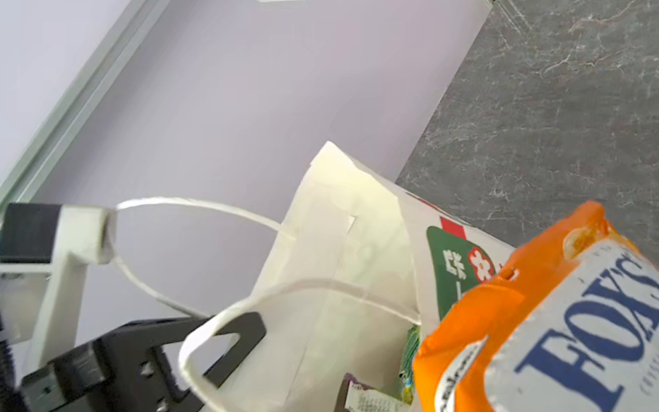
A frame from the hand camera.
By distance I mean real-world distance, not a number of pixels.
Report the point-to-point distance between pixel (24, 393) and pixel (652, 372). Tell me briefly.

roughly 28.2 centimetres

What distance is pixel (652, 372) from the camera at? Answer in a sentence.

It's about 8.9 centimetres away.

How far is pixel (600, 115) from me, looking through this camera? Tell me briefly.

Looks like 48.0 centimetres.

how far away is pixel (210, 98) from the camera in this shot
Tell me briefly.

Maybe 67.0 centimetres.

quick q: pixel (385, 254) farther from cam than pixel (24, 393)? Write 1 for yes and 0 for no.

1

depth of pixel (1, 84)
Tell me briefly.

59.0 centimetres, roughly.

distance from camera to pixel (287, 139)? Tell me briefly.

Close to 72.6 centimetres.

